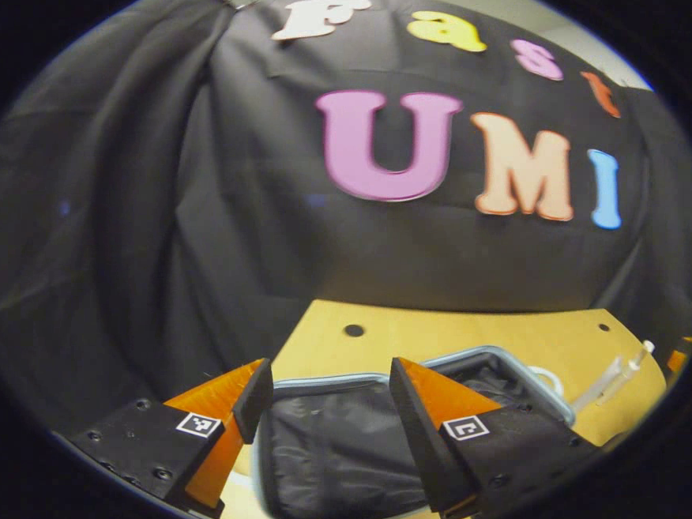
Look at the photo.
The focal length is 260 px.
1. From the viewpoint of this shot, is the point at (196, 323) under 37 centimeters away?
No
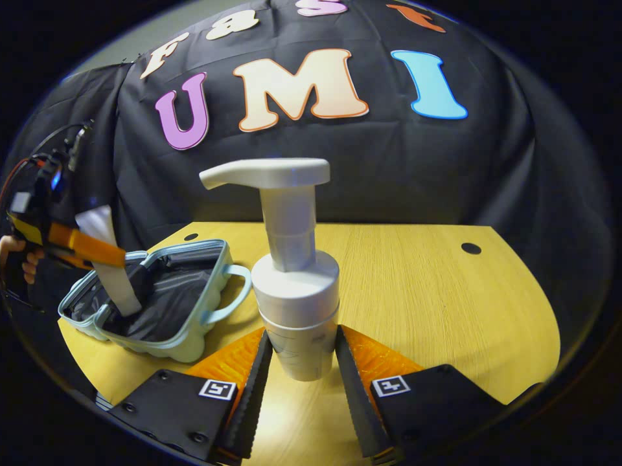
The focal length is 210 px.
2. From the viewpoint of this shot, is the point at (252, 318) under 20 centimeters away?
No
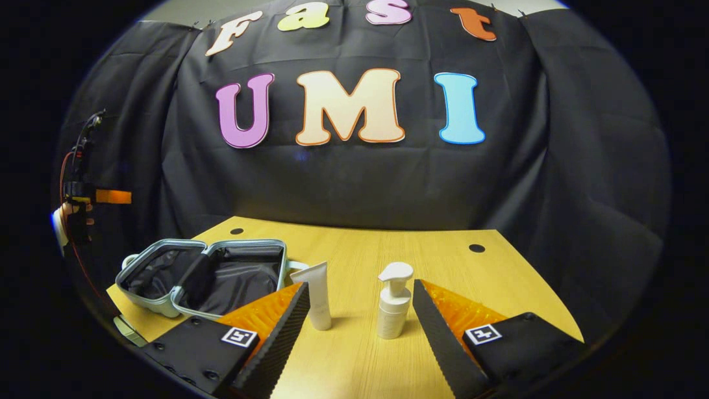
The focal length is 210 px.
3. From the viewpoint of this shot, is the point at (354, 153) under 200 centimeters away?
Yes
